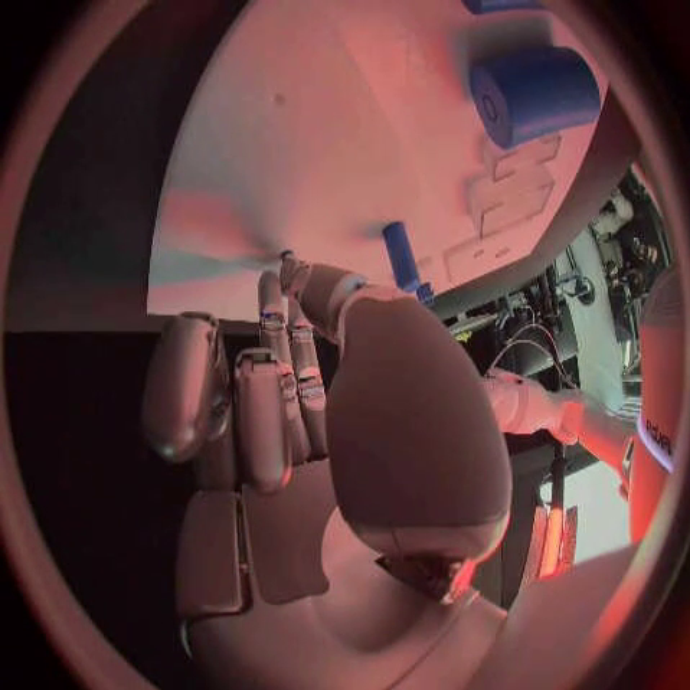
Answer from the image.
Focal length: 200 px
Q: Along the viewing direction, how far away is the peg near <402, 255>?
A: 11.6 cm
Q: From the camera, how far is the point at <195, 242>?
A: 9.3 cm
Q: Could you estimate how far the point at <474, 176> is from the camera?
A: 9.8 cm
